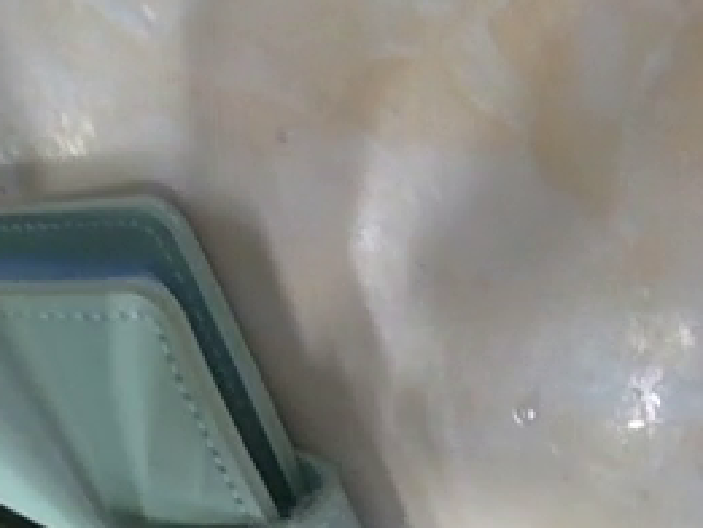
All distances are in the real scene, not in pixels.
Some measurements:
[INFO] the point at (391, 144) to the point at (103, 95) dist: 0.041 meters
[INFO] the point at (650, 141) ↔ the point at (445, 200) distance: 0.023 meters
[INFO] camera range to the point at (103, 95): 0.145 meters
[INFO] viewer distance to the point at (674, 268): 0.116 meters
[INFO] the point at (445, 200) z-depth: 0.126 meters
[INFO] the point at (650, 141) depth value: 0.110 meters
